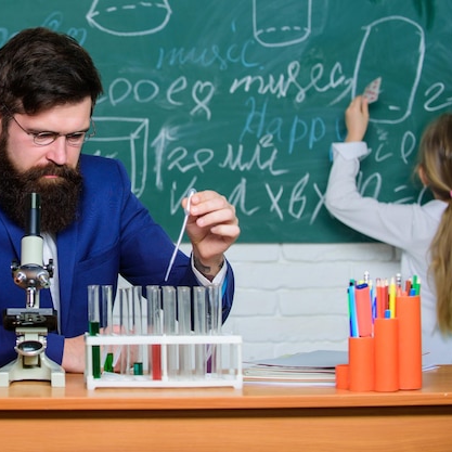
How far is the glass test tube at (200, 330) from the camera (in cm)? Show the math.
Opposite edges: (199, 286), (201, 375)
Physical size ≈ 13.9 cm
Apparent size = √((201 - 199)² + (375 - 286)²) = 89 px
Focal length ≈ 1720 px
Depth = focal length · physical size / apparent size = 1720 · 13.9 / 89 = 268.6 cm
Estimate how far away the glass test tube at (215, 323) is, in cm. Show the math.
Opposite edges: (215, 284), (213, 373)
Physical size ≈ 13.9 cm
Apparent size = √((215 - 213)² + (373 - 284)²) = 89 px
Depth = focal length · physical size / apparent size = 1720 · 13.9 / 89 = 268.6 cm
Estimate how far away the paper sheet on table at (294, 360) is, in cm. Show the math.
Opposite edges: (253, 362), (347, 361)
Physical size ≈ 15.6 cm
Apparent size = √((347 - 253)² + (362 - 361)²) = 94 px
Depth = focal length · physical size / apparent size = 1720 · 15.6 / 94 = 285.4 cm
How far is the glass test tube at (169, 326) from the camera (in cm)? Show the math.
Opposite edges: (169, 286), (172, 376)
Physical size ≈ 14.1 cm
Apparent size = √((172 - 169)² + (376 - 286)²) = 90 px
Depth = focal length · physical size / apparent size = 1720 · 14.1 / 90 = 269.5 cm
